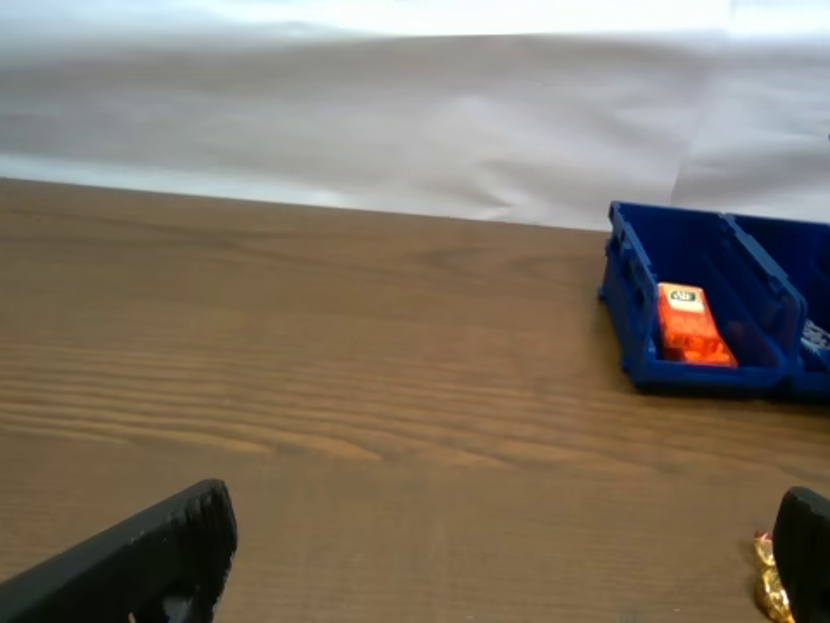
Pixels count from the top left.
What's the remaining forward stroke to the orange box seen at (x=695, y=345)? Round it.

0.28 m more.

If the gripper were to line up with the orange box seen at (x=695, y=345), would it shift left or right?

The answer is right.

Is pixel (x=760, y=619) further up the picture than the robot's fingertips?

No.

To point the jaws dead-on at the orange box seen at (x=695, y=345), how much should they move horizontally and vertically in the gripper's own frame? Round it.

You'd move 0.12 m right and 0.12 m down.

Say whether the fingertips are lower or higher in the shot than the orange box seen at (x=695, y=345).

The fingertips are lower in the shot.

